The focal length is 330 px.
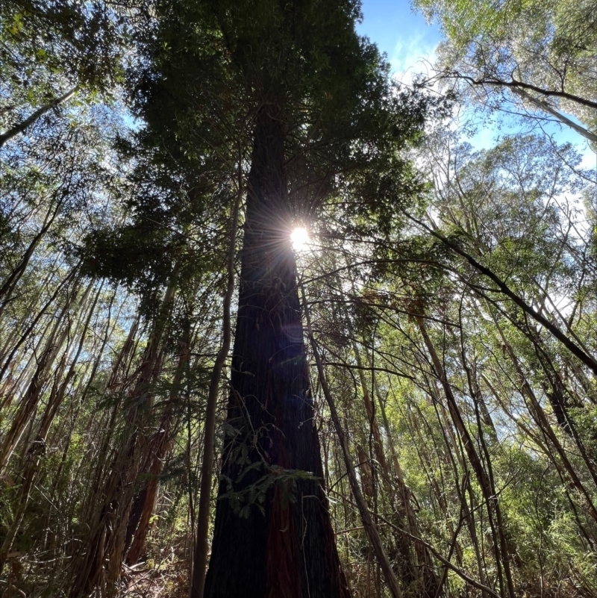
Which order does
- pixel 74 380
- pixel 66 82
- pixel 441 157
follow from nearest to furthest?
pixel 74 380
pixel 66 82
pixel 441 157

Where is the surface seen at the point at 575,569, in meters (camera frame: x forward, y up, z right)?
(2.77, -2.26, 2.32)

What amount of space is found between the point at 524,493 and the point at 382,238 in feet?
11.0

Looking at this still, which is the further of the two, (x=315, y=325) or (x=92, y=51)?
(x=92, y=51)

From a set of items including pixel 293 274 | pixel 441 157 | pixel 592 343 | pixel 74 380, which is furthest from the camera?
pixel 441 157

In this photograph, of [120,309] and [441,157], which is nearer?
[120,309]

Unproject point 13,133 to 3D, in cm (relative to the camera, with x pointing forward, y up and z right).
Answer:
(291, 146, -251)

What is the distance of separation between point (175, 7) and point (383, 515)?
4269mm

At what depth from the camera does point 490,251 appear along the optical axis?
2309 millimetres

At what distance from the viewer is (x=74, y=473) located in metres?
2.40

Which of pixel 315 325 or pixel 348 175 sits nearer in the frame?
pixel 315 325

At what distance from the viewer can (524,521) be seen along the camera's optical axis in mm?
3475

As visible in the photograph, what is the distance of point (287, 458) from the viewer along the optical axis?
1529 millimetres

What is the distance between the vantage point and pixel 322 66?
8.22ft

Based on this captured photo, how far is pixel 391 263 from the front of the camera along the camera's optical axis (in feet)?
8.65

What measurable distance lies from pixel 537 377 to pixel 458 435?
3218 millimetres

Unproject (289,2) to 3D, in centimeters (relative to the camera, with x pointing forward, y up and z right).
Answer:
(280, 251, -7)

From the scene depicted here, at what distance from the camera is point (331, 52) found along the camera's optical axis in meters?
2.94

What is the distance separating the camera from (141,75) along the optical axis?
291cm

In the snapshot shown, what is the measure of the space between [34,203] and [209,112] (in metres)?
2.47

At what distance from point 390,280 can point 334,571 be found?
1.97m

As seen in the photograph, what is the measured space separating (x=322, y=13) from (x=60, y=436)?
4254mm

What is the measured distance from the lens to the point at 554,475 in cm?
480
